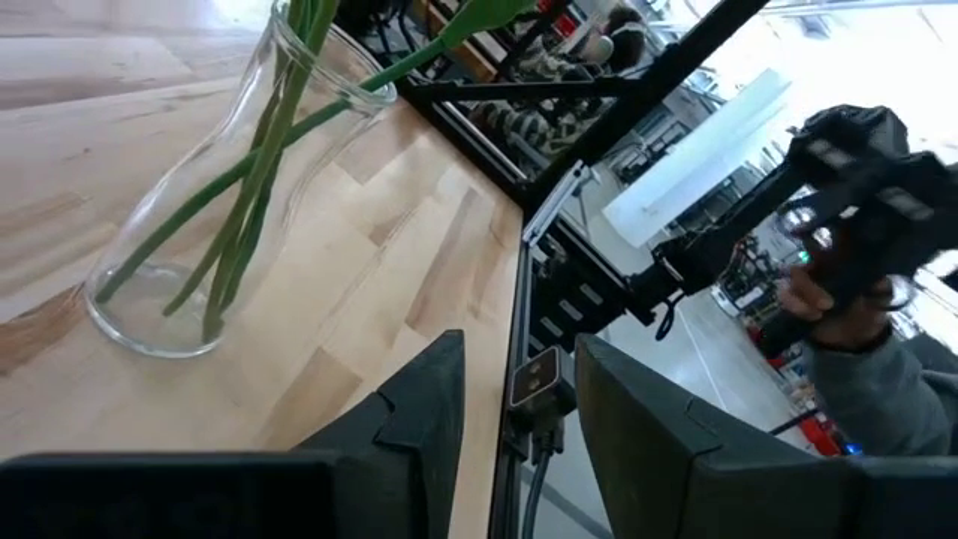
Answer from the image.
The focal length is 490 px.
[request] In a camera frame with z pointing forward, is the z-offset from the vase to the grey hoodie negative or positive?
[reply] positive
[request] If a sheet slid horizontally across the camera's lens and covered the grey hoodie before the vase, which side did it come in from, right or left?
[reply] right
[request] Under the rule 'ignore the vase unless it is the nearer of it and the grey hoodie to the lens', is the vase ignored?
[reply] no
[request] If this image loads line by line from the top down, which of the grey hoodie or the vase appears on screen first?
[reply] the vase
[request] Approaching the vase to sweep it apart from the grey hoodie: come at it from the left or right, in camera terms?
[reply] right
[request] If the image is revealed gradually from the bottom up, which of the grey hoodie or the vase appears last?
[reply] the vase
